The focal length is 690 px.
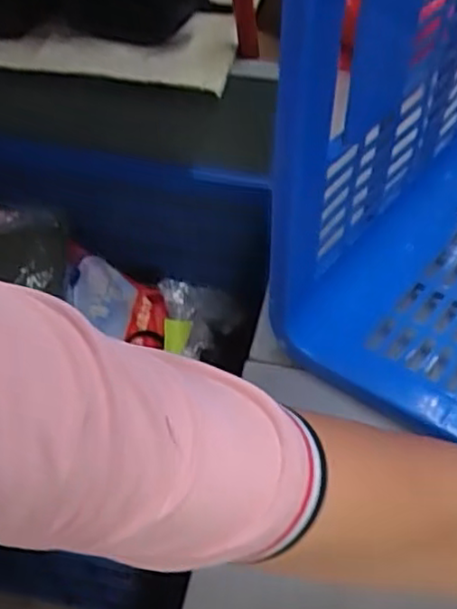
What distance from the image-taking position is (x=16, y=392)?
0.672 ft

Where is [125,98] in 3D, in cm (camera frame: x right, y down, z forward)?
(-11.3, -22.3, 78.8)

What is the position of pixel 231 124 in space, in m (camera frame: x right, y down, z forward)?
(0.004, -0.193, 0.771)

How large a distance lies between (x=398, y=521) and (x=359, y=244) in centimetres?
29.1

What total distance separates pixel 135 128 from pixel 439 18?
0.446 metres

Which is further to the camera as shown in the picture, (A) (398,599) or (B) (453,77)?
(B) (453,77)

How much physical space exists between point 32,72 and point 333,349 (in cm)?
48.8

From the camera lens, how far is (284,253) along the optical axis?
0.488m

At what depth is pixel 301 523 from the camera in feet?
0.873

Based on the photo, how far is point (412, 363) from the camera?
50.2 centimetres

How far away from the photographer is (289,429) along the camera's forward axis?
0.274m

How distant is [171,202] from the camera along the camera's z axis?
0.906 metres

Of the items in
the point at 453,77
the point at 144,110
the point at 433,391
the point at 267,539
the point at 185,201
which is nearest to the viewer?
the point at 267,539

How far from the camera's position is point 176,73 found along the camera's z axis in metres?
0.757

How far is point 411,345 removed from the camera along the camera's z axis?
1.687ft

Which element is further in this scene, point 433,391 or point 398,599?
point 433,391

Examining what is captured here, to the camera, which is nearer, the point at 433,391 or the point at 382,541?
the point at 382,541

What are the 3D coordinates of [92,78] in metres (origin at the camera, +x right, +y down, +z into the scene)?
(-0.145, -0.240, 0.770)

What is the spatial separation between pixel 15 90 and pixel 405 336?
0.556m

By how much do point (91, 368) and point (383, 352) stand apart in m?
0.326

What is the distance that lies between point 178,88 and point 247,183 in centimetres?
13.8

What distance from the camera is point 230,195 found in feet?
2.832

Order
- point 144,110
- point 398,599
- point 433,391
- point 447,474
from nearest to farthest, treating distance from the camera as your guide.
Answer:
1. point 447,474
2. point 398,599
3. point 433,391
4. point 144,110
